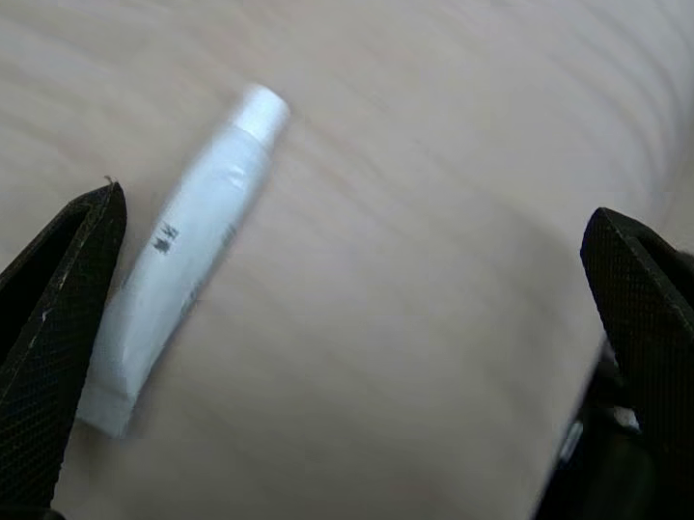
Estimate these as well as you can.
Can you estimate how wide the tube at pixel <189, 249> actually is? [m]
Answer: I'd say 0.014 meters.
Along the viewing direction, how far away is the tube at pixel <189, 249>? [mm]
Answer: That's 122 millimeters.
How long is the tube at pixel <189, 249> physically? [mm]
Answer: 77 millimeters or so.
